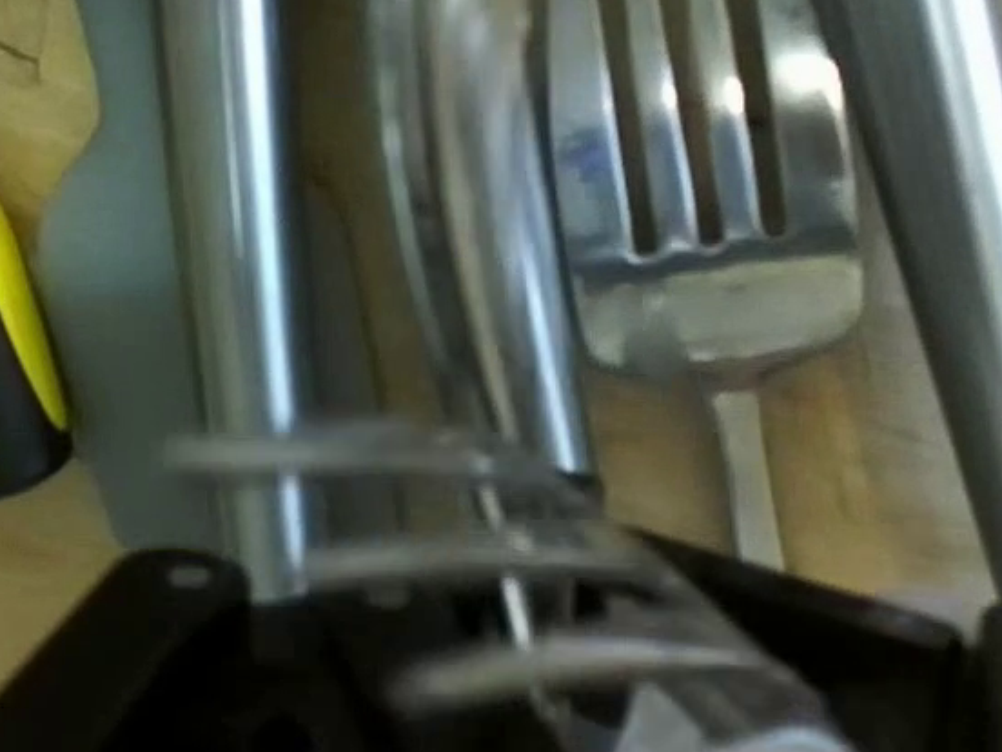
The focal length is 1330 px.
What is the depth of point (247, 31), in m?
0.192
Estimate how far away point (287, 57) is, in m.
0.199
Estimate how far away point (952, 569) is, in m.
0.227
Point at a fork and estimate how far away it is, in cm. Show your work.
Location: (725, 291)
Edge pixels: (561, 222), (853, 176)
Apparent size = √((853 − 561)² + (222 − 176)²) = 296 px
Real size ≈ 4.1 cm
Depth = focal length × real size ÷ apparent size = 1330 × 4.1 ÷ 296 = 18.4 cm
